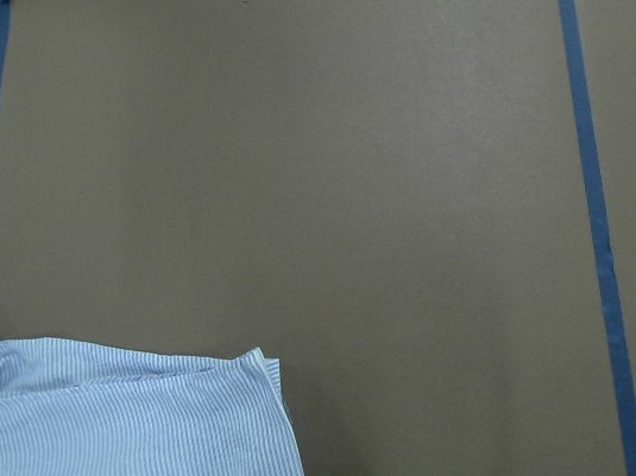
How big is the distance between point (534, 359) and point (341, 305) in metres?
0.11

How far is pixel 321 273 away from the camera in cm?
33.4

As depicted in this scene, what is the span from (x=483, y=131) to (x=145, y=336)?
9.66 inches

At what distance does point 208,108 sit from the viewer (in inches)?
14.60

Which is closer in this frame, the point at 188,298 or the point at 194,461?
the point at 194,461

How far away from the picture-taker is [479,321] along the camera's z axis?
31.6 centimetres

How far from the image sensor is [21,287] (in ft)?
1.17

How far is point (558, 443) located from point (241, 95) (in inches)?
11.19

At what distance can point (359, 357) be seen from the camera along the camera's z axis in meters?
0.32

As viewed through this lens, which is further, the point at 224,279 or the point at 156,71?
the point at 156,71

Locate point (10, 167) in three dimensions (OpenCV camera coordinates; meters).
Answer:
(-0.212, -0.048, 0.378)

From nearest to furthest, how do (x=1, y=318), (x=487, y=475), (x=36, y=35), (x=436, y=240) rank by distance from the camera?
1. (x=487, y=475)
2. (x=436, y=240)
3. (x=1, y=318)
4. (x=36, y=35)

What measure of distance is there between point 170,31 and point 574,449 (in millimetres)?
368

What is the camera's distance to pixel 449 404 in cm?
30.7

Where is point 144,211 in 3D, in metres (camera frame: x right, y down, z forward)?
(-0.113, -0.017, 0.358)

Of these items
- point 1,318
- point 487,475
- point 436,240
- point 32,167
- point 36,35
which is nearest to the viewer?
point 487,475

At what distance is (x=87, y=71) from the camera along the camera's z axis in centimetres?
38.9

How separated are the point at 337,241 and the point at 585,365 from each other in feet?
0.51

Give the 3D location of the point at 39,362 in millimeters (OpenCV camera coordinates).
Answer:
(-172, 77, 339)

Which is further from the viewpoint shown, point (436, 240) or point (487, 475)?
point (436, 240)

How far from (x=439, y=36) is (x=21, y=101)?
29.4cm

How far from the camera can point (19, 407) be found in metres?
0.33

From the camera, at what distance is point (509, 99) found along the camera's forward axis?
34.7cm
